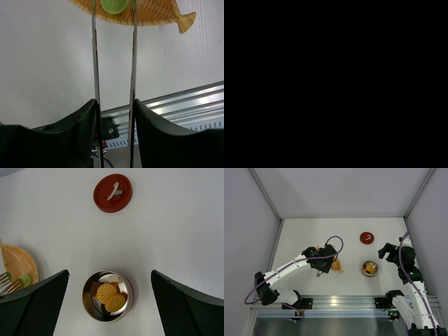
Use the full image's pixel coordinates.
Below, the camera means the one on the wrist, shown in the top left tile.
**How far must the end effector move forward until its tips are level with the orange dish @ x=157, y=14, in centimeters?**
14.2 centimeters

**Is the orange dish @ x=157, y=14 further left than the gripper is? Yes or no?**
No

